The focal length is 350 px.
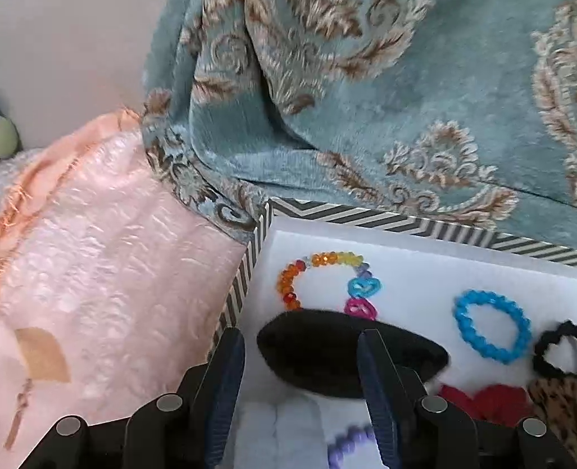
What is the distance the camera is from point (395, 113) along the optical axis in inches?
11.78

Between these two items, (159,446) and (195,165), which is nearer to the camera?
(159,446)

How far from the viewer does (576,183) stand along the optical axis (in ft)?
0.864

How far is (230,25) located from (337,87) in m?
0.113

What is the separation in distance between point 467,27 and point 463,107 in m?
0.077

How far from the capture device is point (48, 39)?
1.114 feet

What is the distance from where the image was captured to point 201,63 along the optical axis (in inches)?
10.59

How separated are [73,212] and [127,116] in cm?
17.3

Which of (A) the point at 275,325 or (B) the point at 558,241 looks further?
(B) the point at 558,241

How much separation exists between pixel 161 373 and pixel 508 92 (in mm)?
358

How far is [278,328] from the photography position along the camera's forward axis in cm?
17.2

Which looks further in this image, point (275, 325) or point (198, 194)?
point (198, 194)

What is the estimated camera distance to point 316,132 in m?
0.317

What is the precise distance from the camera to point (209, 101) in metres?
0.287

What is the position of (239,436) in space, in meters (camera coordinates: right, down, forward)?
(-0.025, 0.101, 0.151)

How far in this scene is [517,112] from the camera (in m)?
0.257

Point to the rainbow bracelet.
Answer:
[329,281]

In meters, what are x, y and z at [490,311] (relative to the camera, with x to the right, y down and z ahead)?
(0.154, 0.057, 0.227)
